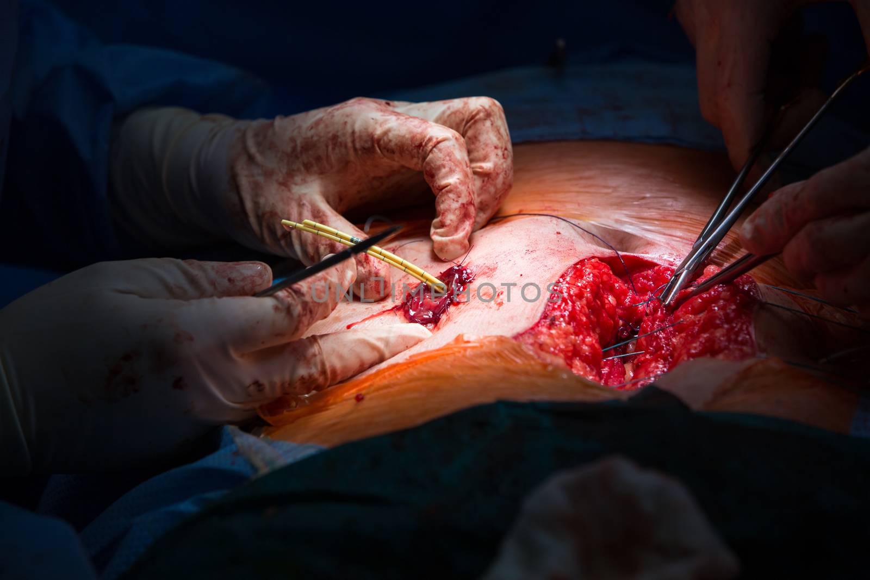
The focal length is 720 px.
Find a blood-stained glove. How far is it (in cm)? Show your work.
Position in the image: (313, 174)
Edge pixels: (111, 181), (511, 167)
Apparent size = √((511 - 111)² + (181 - 167)²) = 400 px
Actual size ≈ 20.0 cm
Depth = focal length × actual size / apparent size = 720 × 20.0 / 400 = 36.0 cm
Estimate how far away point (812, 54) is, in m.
0.376
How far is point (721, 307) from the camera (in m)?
0.275
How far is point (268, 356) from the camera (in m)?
0.267
